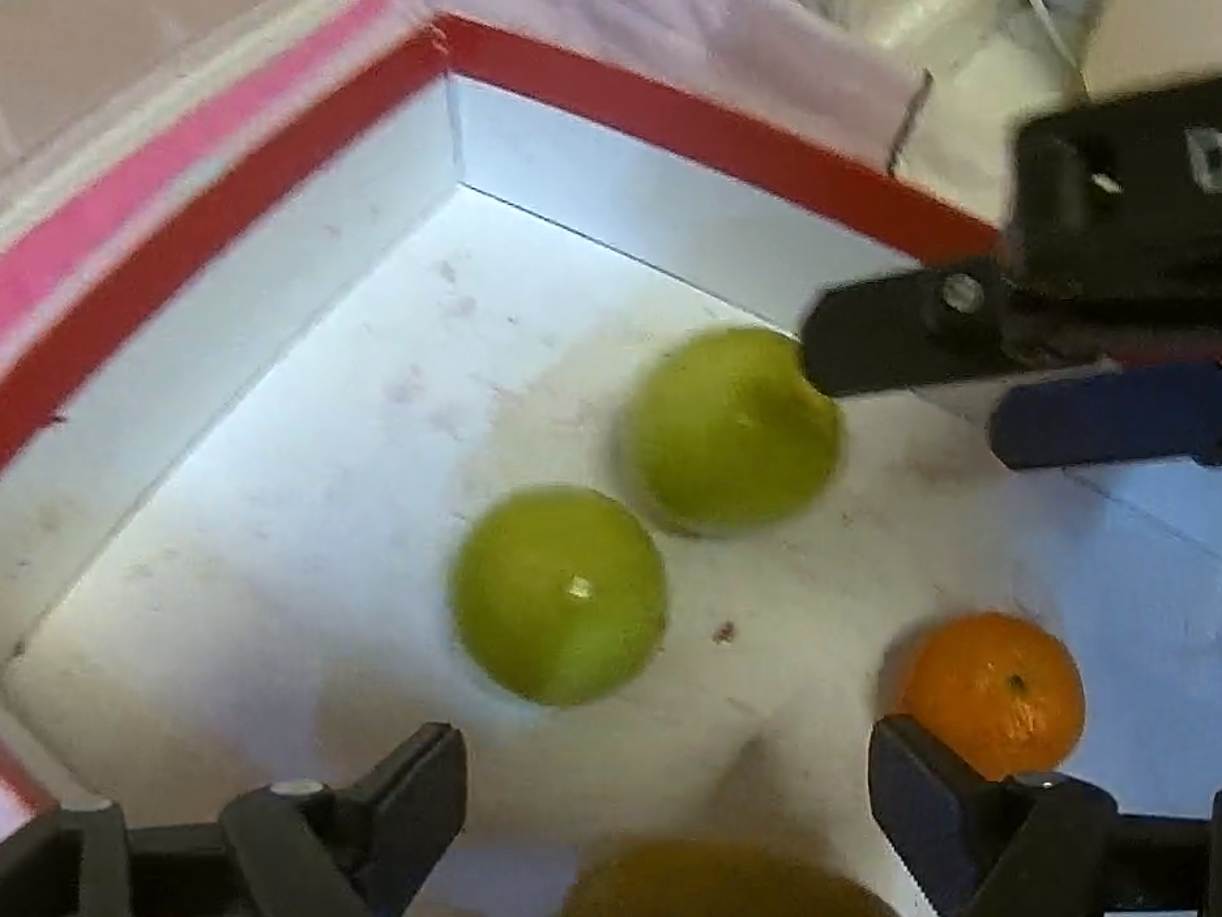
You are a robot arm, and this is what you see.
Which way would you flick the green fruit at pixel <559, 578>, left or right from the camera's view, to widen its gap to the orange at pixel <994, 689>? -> left
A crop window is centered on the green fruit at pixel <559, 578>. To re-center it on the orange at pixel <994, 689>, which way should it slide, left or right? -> right
